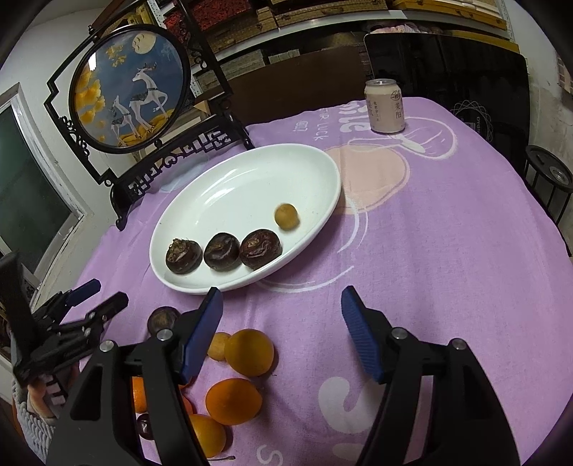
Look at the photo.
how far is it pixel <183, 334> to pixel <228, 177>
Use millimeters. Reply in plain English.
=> I'd say 303 mm.
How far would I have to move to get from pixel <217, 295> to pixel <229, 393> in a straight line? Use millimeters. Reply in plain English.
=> The distance is about 73 mm.
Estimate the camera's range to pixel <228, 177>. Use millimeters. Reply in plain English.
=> Looks like 344 mm.
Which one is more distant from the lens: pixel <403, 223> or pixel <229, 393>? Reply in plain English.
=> It would be pixel <403, 223>.
